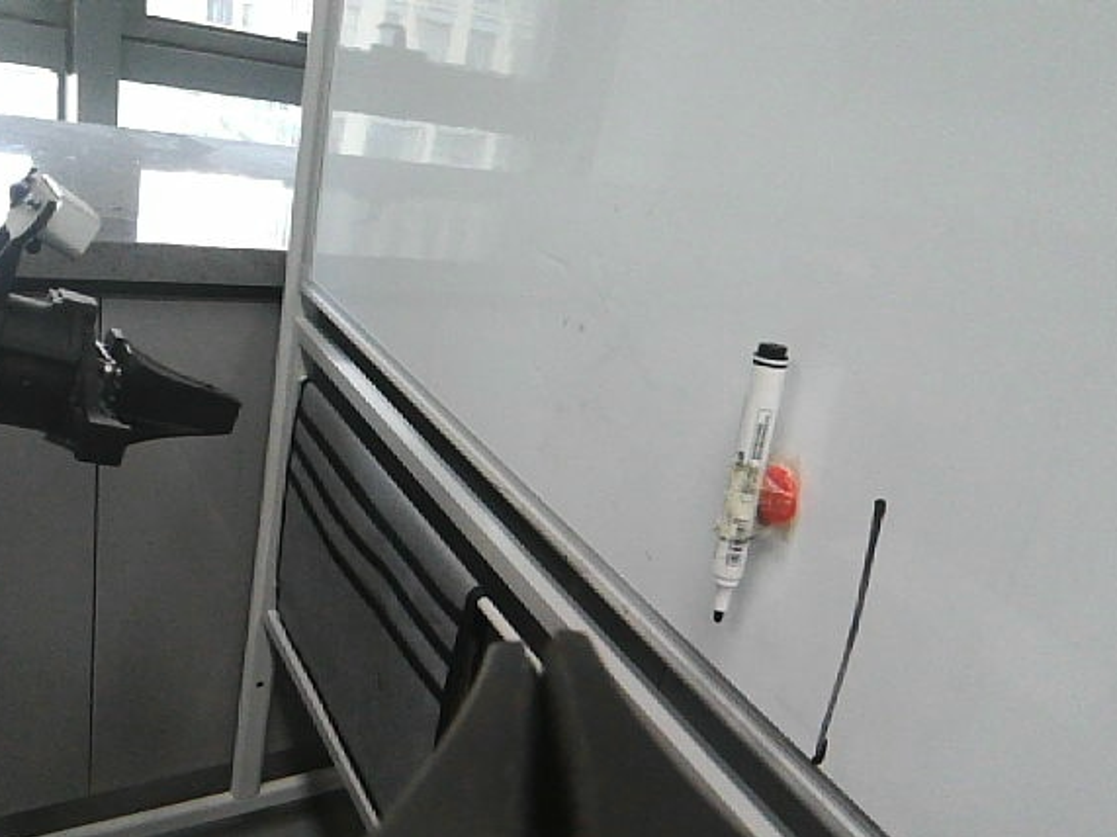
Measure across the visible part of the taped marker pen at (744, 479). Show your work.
Actual size ≈ 13.9 cm
Edge pixels: (715, 621), (773, 345)
Apparent size = √((773 − 715)² + (621 − 345)²) = 282 px
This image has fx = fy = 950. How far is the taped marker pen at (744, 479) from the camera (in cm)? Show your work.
Distance from the camera = focal length × actual size ÷ apparent size = 950 × 13.9 ÷ 282 = 46.8 cm
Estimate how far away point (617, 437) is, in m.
0.548
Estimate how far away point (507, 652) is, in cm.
10.7
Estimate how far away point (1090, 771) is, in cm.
33.2
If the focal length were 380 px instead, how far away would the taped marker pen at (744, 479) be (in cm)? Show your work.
Distance from the camera = focal length × actual size ÷ apparent size = 380 × 13.9 ÷ 282 = 18.7 cm
